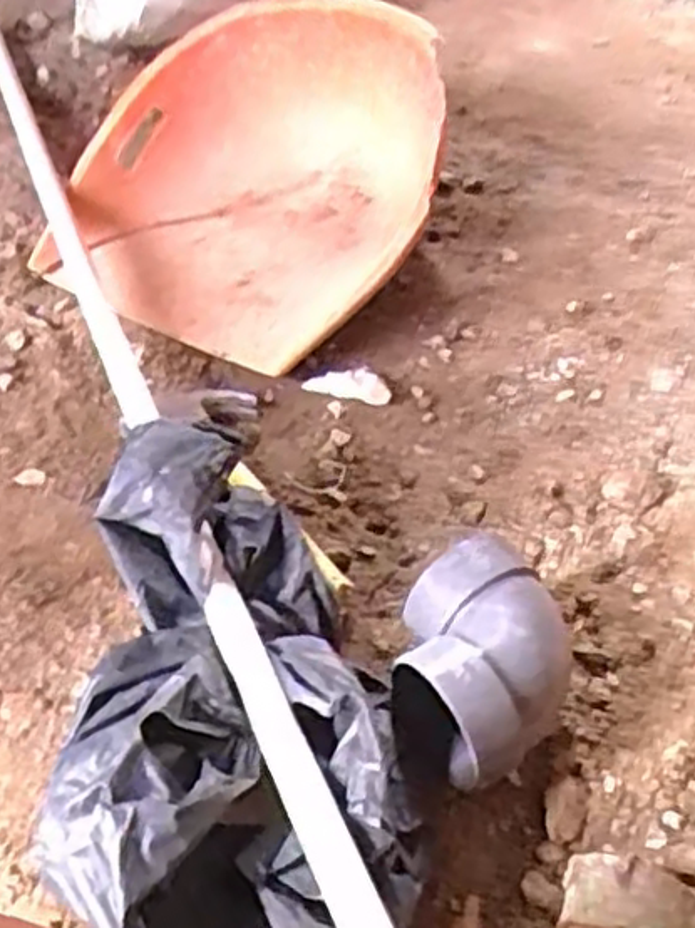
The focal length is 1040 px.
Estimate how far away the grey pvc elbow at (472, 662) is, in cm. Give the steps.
Endpoints: (441, 553), (531, 749)
Actual span ≈ 14.4 cm
Span in pixels = √((531 − 441)² + (749 − 553)²) = 216 px
Distance = focal length × actual span ÷ span in pixels = 1040 × 14.4 ÷ 216 = 69.3 cm
